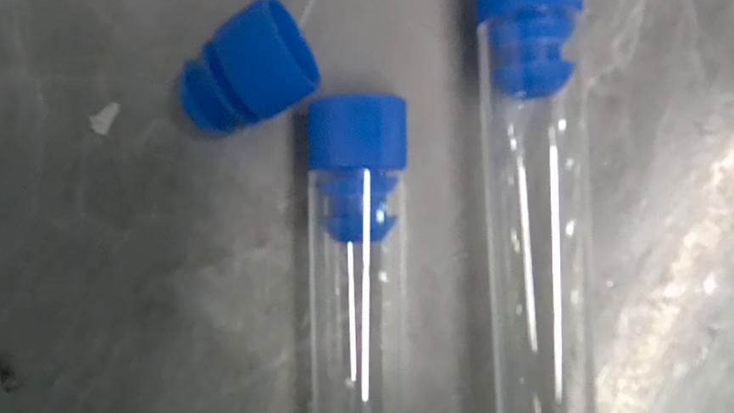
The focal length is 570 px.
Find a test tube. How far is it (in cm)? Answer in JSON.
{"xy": [357, 126], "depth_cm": 8.5}
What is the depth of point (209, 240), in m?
0.100
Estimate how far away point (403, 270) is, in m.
0.096
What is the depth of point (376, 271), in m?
0.097
